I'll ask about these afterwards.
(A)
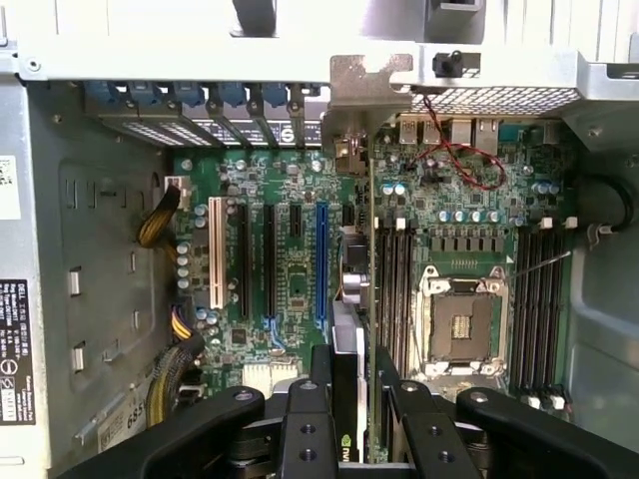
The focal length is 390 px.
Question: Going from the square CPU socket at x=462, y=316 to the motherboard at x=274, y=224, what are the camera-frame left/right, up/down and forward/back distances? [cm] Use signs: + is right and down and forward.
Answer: -15.2, -7.5, -2.0

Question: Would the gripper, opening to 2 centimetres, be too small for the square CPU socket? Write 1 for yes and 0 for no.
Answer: 1

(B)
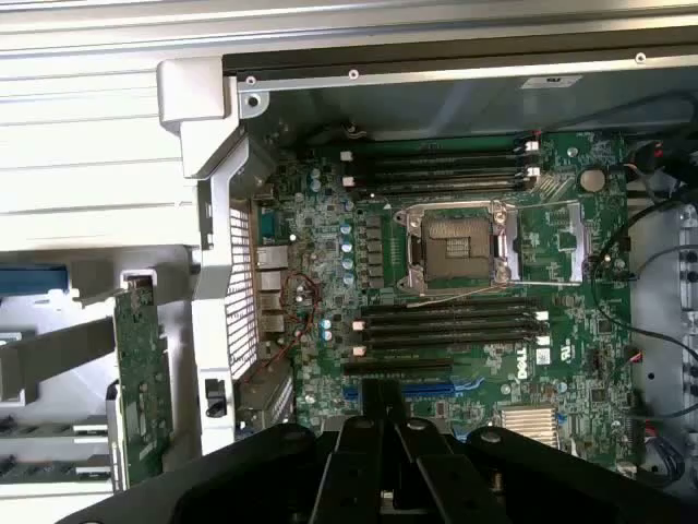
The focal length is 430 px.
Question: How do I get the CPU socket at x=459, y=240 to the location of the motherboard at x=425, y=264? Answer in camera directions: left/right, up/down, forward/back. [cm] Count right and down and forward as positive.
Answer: -2.8, 2.0, 0.1

